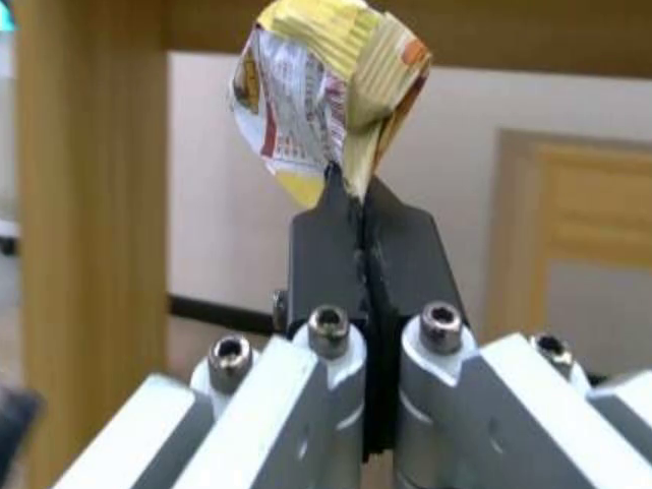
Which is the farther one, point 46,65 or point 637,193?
point 46,65

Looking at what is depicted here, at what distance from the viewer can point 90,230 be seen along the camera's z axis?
98.9cm

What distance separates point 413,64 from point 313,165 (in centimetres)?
3.4

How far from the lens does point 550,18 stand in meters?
0.908

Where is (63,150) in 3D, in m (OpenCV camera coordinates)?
(-0.480, -0.129, 0.879)

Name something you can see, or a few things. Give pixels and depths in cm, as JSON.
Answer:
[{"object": "wrapper", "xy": [324, 83], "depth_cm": 12.1}]

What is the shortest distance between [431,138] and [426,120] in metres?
0.038

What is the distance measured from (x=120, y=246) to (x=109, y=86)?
0.835 feet

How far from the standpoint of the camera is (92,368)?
3.335 feet

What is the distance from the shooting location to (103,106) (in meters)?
0.983

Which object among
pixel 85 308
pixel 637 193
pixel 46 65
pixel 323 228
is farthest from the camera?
pixel 85 308

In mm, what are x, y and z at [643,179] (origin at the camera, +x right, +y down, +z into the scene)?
(339, -53, 535)

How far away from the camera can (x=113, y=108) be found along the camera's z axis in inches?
40.12

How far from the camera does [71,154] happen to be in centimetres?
90.4

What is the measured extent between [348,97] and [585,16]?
3.069ft

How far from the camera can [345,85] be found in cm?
11.7

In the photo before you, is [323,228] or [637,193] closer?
[323,228]

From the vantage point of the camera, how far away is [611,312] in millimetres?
1184
